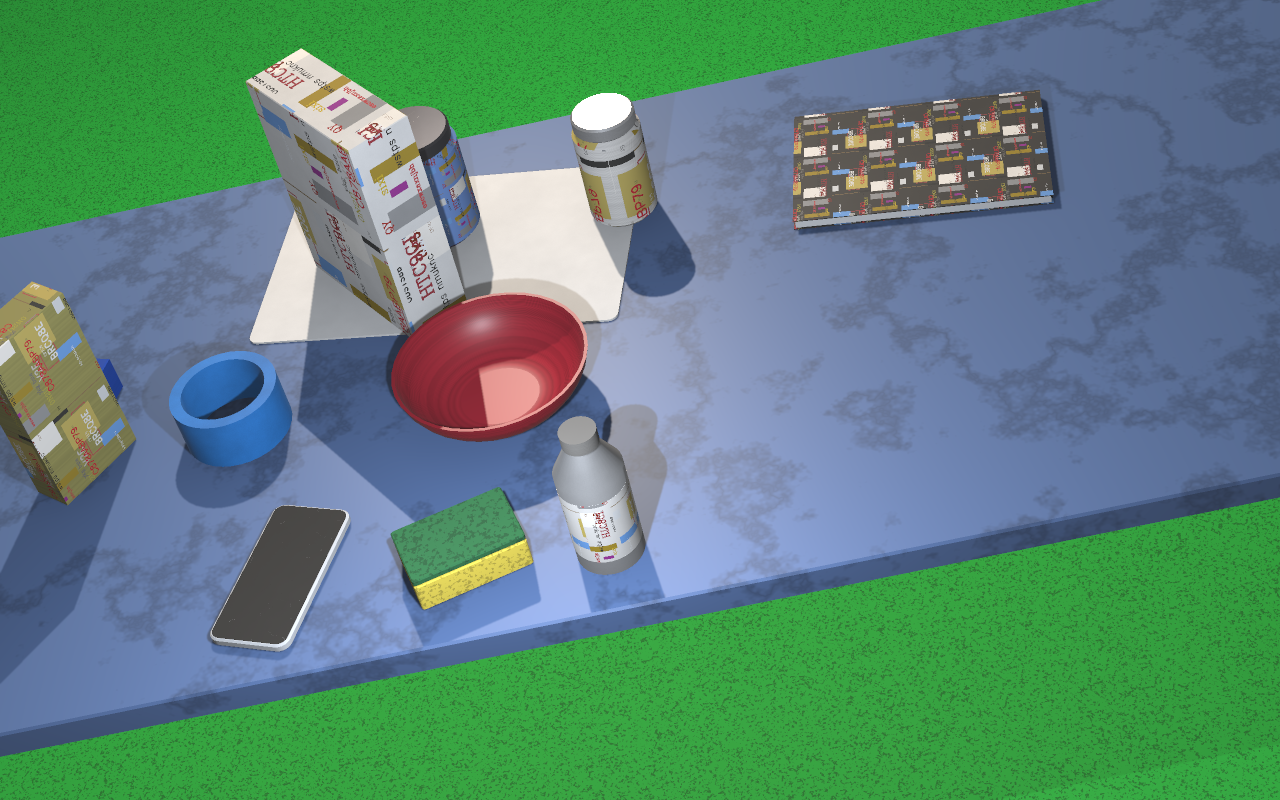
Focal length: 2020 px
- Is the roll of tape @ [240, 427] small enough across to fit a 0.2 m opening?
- Yes
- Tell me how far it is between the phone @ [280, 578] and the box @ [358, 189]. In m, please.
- 0.34 m
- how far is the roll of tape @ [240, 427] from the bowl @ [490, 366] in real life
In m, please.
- 0.22 m
